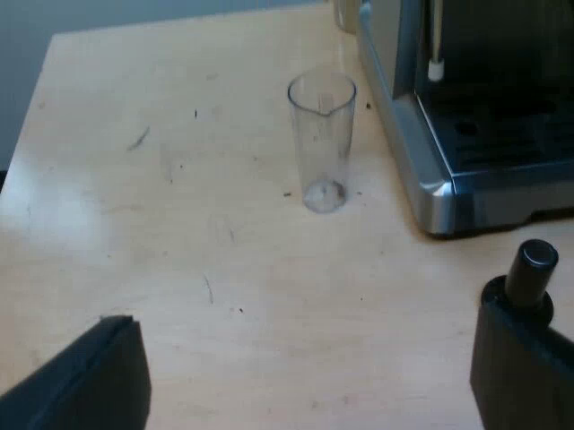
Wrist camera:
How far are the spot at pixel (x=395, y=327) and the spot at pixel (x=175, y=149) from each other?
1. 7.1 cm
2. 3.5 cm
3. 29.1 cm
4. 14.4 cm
3
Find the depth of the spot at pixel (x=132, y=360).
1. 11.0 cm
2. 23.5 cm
1
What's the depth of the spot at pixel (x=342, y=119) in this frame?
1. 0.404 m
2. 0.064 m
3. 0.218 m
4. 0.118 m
1
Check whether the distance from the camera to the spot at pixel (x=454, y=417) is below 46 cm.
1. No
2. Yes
2
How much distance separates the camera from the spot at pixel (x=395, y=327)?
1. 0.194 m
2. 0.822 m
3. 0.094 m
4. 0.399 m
4
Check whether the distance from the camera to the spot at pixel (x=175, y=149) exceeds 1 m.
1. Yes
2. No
2
